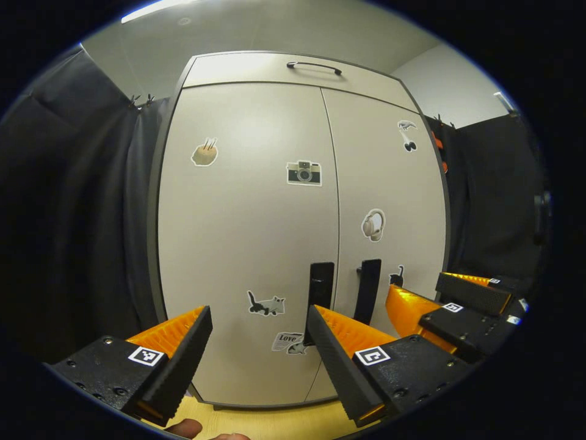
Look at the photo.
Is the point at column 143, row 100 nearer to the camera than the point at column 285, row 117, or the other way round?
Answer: point at column 285, row 117
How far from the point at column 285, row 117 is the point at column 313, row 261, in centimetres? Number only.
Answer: 24.7
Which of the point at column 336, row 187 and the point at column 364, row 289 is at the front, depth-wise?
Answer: point at column 364, row 289
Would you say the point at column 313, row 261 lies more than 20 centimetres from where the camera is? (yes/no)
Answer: Yes.
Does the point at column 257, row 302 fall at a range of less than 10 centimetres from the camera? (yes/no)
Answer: No.
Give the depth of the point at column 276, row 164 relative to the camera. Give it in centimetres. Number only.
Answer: 25.8
